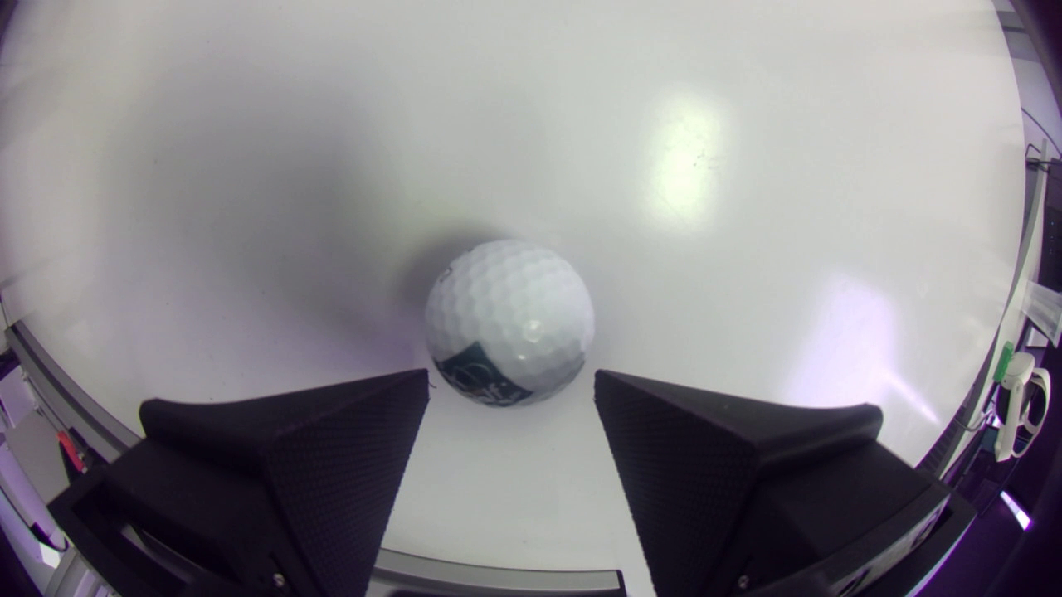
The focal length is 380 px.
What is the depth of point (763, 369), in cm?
13.1
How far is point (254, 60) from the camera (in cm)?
9.0
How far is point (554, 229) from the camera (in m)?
0.112
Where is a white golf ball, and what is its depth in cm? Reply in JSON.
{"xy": [509, 319], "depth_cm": 9.5}
